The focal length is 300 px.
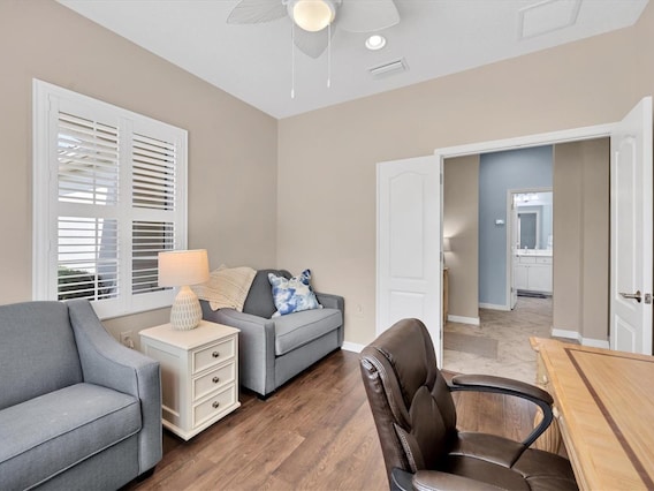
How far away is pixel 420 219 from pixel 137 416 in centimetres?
260

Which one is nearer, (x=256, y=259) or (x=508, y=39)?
(x=508, y=39)

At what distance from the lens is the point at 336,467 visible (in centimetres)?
172

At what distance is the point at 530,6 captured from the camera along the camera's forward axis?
78.9 inches

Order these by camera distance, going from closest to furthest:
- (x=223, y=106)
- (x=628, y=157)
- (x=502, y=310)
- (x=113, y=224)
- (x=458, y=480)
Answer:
(x=458, y=480) → (x=628, y=157) → (x=113, y=224) → (x=223, y=106) → (x=502, y=310)

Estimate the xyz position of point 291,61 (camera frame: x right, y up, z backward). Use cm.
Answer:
(-30, 161, -268)

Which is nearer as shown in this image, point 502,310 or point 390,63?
point 390,63

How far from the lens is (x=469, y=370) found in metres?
2.93

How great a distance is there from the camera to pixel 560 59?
95.1 inches

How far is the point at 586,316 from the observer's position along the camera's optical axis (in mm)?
3424

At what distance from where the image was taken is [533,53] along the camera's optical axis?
8.22ft

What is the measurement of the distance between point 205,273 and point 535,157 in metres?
5.64

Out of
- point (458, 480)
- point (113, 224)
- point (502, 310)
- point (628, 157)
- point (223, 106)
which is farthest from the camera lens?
point (502, 310)

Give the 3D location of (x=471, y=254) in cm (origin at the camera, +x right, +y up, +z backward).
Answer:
(232, -14, -478)

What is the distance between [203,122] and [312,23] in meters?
1.72

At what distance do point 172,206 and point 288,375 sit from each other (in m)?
1.80

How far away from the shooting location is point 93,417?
141 cm

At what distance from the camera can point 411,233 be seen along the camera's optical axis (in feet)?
9.90

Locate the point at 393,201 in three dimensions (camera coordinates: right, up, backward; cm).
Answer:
(69, 46, -312)

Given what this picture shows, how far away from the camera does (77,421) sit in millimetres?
1373

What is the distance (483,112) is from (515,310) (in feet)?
13.5

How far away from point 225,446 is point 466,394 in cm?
192

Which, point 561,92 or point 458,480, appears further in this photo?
point 561,92
